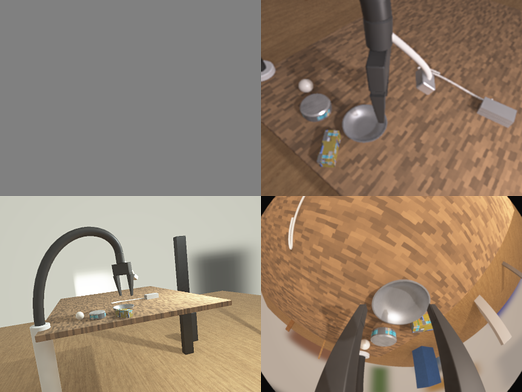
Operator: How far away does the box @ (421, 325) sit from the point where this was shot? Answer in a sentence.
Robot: The distance between the lens and the box @ (421, 325) is 0.224 m.
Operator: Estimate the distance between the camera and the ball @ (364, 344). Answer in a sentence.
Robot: Measured from the camera, the ball @ (364, 344) is 0.299 m away.
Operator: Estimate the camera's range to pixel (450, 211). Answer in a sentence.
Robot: The image puts pixel (450, 211) at a depth of 0.103 m.
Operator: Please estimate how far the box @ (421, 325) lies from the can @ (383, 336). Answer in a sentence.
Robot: From the box @ (421, 325) to the can @ (383, 336) it is 0.114 m.
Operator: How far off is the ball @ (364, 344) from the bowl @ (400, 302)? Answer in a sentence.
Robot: The direct distance between the bowl @ (400, 302) and the ball @ (364, 344) works out to 0.218 m.
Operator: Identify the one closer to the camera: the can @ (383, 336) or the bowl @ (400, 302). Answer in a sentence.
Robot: Between the can @ (383, 336) and the bowl @ (400, 302), the one more in the foreground is the bowl.
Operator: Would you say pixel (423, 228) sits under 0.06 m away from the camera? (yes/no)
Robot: no
